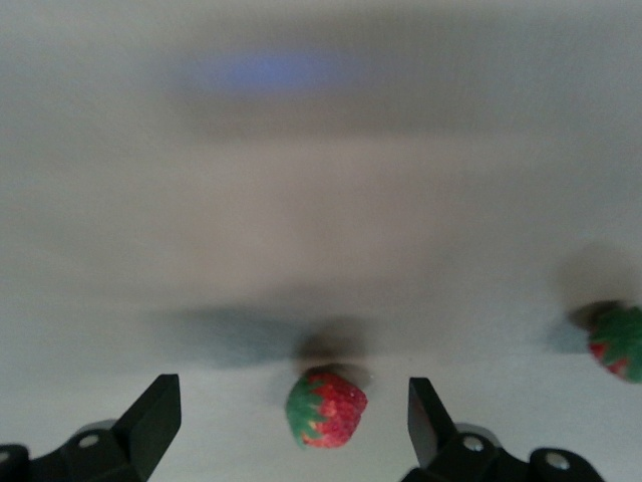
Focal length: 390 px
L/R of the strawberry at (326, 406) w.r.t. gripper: Right.
